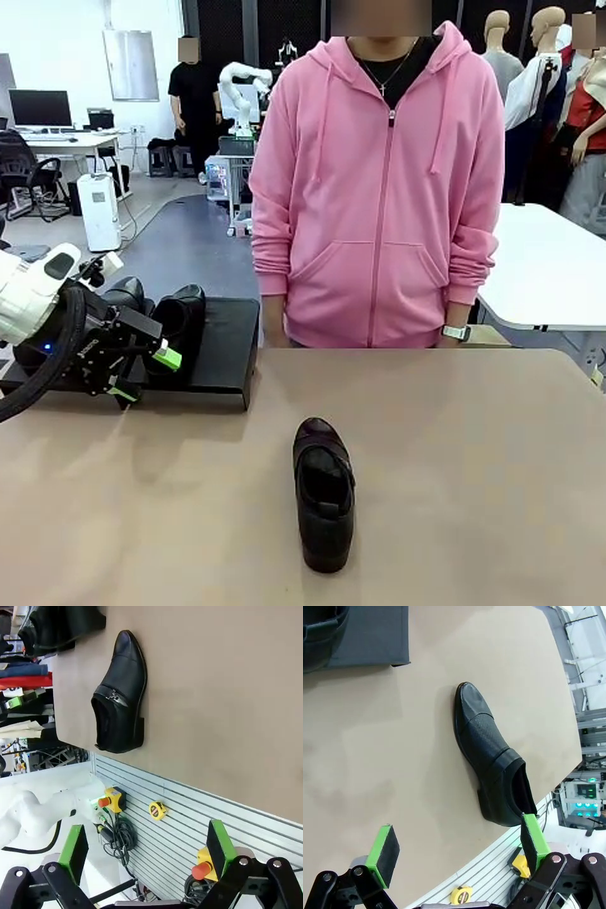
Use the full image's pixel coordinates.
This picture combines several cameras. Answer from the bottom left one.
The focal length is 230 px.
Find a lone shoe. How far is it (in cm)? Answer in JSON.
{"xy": [122, 694], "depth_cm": 44.8}
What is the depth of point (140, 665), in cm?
44.8
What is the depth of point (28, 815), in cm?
77.5
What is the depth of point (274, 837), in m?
0.425
